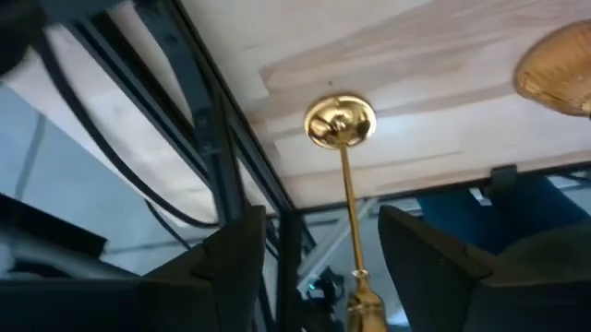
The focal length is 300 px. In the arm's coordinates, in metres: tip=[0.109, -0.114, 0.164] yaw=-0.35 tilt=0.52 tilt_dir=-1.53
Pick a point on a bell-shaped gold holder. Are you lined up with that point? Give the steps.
Bell-shaped gold holder: at (339, 123)
Where the gripper would land: (259, 24)
Error right in the picture ≈ 0.065 m
Error up in the picture ≈ -0.091 m
Picture right, in the arm's axes = (cos(yaw), sin(yaw)) = (cos(-0.35), sin(-0.35)) = (0.939, -0.343)
Picture up, in the arm's axes = (-sin(yaw), cos(yaw)) = (0.343, 0.939)
Move = error right × picture right + error up × picture up = 0.065 × (0.939, -0.343) + (-0.091) × (0.343, 0.939) = (0.030, -0.108) m
Target = tip + move = (0.109, -0.114) + (0.030, -0.108) = (0.139, -0.222) m
Length of the move = √(0.030² + (-0.108)²) = 0.112 m
Lined up (within 0.02 m)? 0.112 ≥ 0.02, so no
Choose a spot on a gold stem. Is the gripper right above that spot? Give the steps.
Gold stem: at (352, 207)
Where the gripper would land: (259, 24)
Error right in the picture ≈ 0.048 m
Error up in the picture ≈ -0.102 m
Picture right, in the arm's axes = (cos(yaw), sin(yaw)) = (cos(-0.35), sin(-0.35)) = (0.939, -0.343)
Picture up, in the arm's axes = (-sin(yaw), cos(yaw)) = (0.343, 0.939)
Move = error right × picture right + error up × picture up = 0.048 × (0.939, -0.343) + (-0.102) × (0.343, 0.939) = (0.010, -0.112) m
Target = tip + move = (0.109, -0.114) + (0.010, -0.112) = (0.119, -0.226) m
Length of the move = √(0.010² + (-0.112)²) = 0.112 m
Lined up (within 0.02 m)? 0.112 ≥ 0.02, so no
